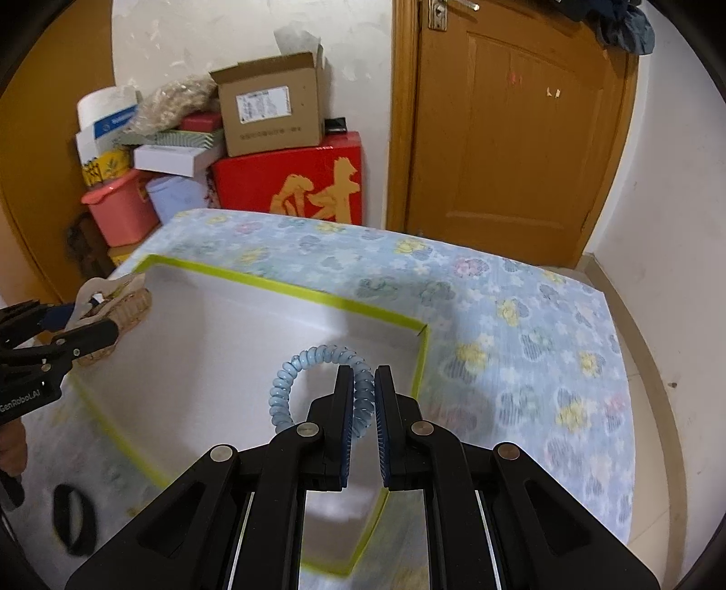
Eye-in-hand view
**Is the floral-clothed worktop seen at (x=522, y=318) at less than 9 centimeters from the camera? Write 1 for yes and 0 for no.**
0

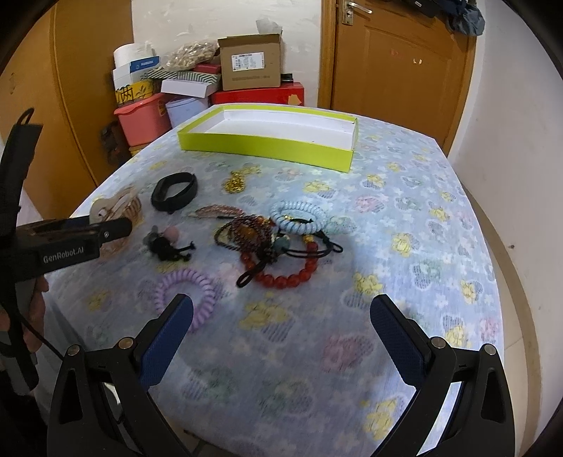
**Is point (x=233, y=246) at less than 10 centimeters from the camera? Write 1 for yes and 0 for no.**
0

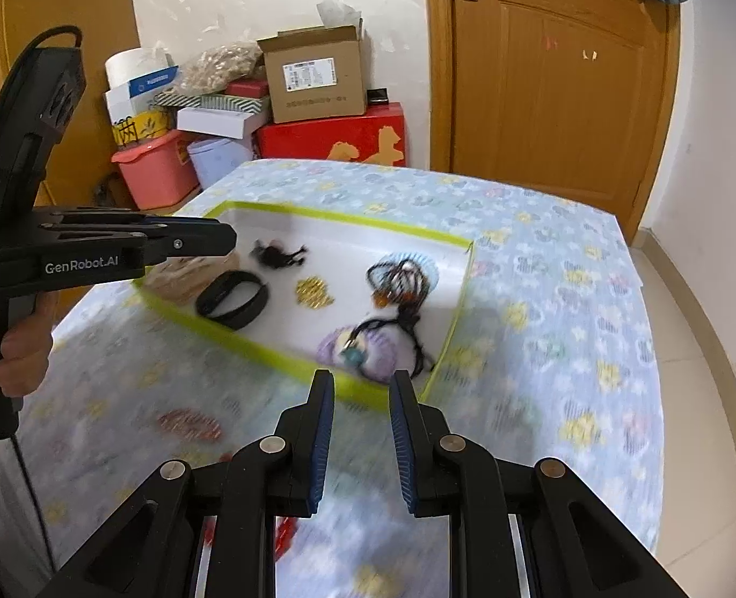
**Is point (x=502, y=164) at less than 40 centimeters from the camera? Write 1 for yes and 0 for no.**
0

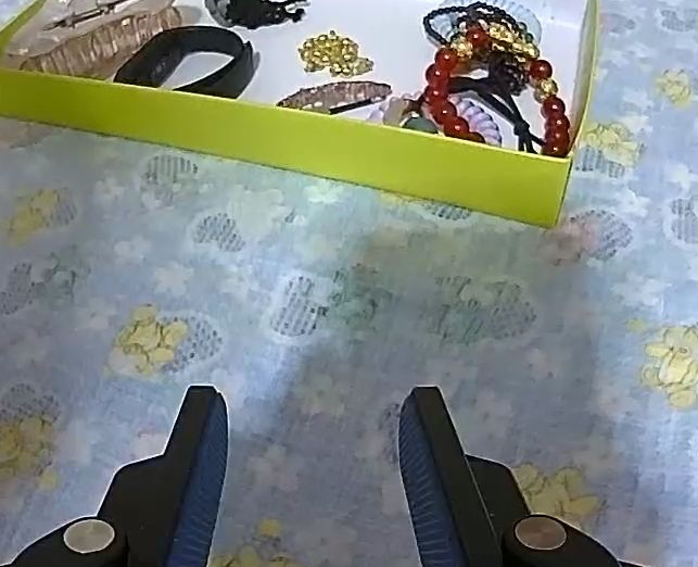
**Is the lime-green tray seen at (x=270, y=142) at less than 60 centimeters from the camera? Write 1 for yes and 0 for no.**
1

